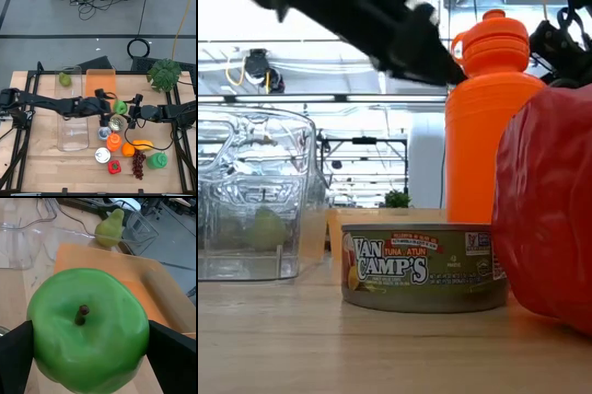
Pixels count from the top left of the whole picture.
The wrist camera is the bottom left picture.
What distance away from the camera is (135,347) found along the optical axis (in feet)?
0.287

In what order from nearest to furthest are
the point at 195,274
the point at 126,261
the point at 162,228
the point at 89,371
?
the point at 89,371 < the point at 126,261 < the point at 195,274 < the point at 162,228

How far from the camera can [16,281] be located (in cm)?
28.0

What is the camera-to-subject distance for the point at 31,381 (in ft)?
0.650

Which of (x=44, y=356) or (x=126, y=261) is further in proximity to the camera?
(x=126, y=261)

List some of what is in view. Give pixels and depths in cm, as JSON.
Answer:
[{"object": "apple", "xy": [86, 328], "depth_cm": 8.8}]

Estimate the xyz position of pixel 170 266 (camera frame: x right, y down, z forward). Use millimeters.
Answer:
(1098, -451, 2931)

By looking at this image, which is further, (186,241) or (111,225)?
(186,241)

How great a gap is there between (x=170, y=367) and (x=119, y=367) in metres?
0.022

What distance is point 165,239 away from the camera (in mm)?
3658

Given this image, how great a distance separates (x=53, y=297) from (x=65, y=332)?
20mm

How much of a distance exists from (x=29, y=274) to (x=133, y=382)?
0.798 ft

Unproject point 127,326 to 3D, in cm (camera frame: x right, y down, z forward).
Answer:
(1.4, 1.5, 8.8)

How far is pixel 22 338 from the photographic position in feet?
0.250

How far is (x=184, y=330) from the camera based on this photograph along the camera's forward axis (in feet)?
1.207

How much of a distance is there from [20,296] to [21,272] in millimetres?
56

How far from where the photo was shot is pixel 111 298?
9.3cm

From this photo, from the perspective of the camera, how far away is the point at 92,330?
0.087 metres
